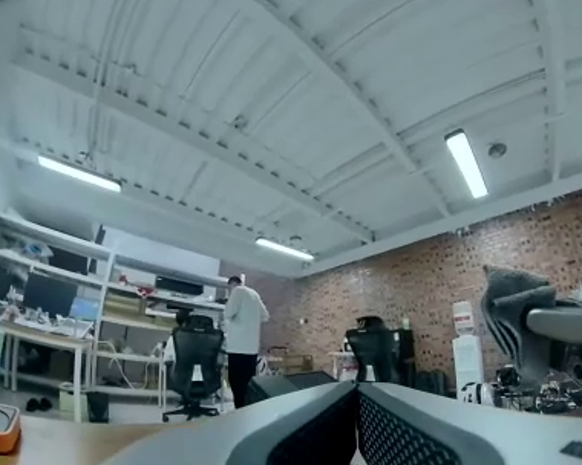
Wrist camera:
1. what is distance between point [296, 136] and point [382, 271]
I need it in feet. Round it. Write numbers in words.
nine feet
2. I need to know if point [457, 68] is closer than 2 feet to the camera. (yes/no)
no
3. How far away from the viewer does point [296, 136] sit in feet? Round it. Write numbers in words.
eight feet
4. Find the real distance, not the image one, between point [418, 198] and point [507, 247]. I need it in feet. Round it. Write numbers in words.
five feet
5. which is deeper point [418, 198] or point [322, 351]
point [322, 351]
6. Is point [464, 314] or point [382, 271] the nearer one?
point [464, 314]
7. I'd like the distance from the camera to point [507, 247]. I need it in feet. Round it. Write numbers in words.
eight feet
